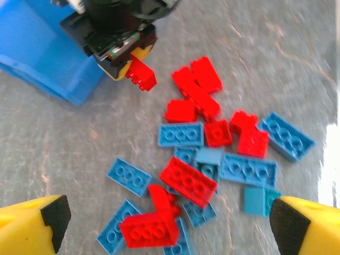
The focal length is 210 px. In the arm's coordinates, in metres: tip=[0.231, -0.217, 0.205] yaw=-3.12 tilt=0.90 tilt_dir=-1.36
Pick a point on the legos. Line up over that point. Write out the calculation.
Legos: pixel (212, 154)
Where the gripper would land: (208, 215)
Gap right in the picture ~ 0.013 m
Gap up in the picture ~ 0.074 m
Picture right, in the arm's axes = (cos(yaw), sin(yaw)) = (cos(-3.12), sin(-3.12)) = (-1.000, -0.022)
Picture up, in the arm's axes = (-sin(yaw), cos(yaw)) = (0.022, -1.000)
Move = gap right * picture right + gap up * picture up = 0.013 * (-1.000, -0.022) + 0.074 * (0.022, -1.000) = (-0.011, -0.074) m
Goal = tip + move = (0.231, -0.217) + (-0.011, -0.074) = (0.220, -0.291) m
Distance to move = sqrt((-0.011)**2 + (-0.074)**2) = 0.075 m
Lined up before moving (within 0.02 m)? 0.075 >= 0.02, so no
